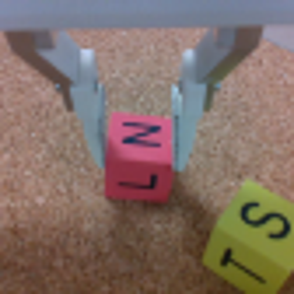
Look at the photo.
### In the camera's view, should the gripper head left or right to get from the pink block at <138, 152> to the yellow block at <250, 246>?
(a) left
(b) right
b

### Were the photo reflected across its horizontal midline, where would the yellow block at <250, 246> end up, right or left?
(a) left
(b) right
b

